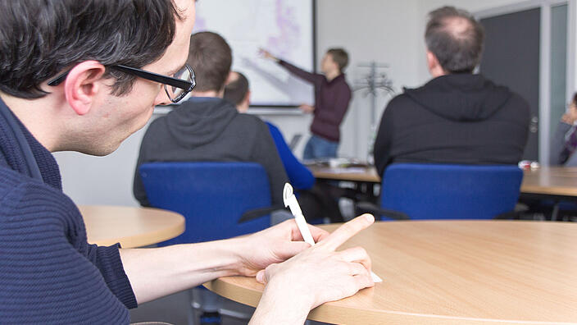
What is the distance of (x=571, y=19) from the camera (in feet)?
18.8

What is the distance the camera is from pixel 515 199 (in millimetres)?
2074

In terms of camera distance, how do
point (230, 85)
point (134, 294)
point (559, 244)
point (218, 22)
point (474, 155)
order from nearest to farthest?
1. point (134, 294)
2. point (559, 244)
3. point (474, 155)
4. point (230, 85)
5. point (218, 22)

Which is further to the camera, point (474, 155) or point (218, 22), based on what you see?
point (218, 22)

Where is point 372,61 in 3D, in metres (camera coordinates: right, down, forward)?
(1.09, -1.31, 6.97)

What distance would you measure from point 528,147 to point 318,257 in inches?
241

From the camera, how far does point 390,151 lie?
2.32 m

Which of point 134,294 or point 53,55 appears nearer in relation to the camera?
point 53,55

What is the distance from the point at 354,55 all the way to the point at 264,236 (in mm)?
6112

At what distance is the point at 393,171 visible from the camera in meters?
2.07

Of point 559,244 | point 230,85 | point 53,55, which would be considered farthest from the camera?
point 230,85

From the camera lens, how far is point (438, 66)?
2350 mm

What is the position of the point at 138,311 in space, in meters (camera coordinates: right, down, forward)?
(-0.80, 0.79, 2.86)

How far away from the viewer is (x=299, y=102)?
20.5ft

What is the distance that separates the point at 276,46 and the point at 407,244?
5.06 m

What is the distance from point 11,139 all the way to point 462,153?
1.88 meters

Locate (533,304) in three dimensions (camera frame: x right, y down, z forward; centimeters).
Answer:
(33, 19, 72)

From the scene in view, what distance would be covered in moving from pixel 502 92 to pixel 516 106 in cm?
8

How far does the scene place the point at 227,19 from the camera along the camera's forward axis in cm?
560

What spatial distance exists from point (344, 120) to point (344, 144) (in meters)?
0.30

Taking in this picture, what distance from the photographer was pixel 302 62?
6.16m

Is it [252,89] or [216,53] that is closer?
[216,53]

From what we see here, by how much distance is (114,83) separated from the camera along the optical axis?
0.66 m
